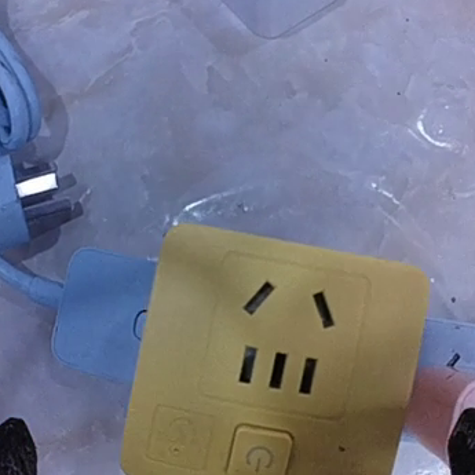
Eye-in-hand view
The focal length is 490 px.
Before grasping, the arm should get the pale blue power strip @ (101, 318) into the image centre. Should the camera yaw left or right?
left
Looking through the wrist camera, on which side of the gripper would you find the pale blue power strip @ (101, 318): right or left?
left
